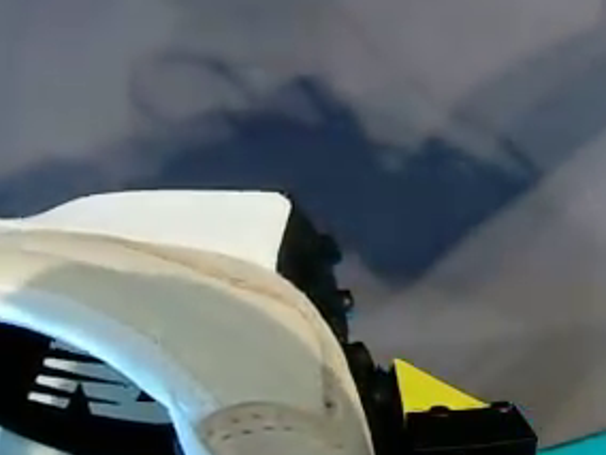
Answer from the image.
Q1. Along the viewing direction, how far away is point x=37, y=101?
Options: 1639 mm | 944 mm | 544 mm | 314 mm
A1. 314 mm

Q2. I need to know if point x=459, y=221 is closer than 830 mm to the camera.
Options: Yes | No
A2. Yes

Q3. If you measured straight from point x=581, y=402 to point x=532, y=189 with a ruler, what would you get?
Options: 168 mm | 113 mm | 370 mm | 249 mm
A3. 249 mm

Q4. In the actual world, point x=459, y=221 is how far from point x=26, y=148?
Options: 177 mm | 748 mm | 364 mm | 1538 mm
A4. 364 mm

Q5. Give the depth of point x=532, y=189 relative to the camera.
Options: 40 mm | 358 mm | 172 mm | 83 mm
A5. 358 mm

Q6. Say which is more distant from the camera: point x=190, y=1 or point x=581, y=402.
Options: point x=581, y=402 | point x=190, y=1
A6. point x=581, y=402

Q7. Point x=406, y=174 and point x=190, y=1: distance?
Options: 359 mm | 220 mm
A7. 220 mm

